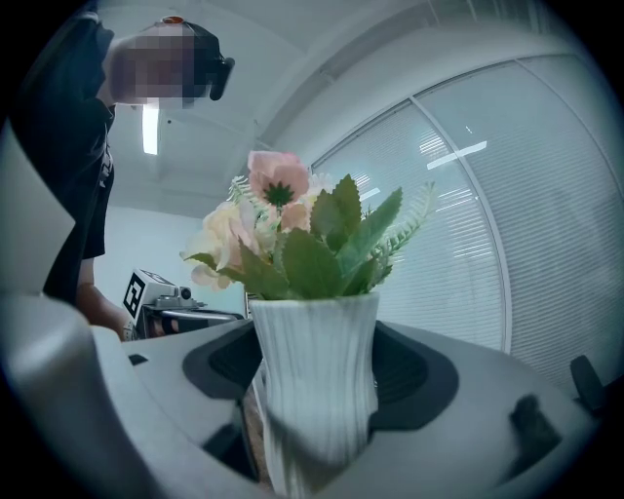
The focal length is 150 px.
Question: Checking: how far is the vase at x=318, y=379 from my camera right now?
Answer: 0.06 meters or so.

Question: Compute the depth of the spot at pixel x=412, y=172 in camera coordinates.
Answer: Its depth is about 0.73 meters.

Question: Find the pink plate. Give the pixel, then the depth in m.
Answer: I can't tell, because I don't see any pink plate.

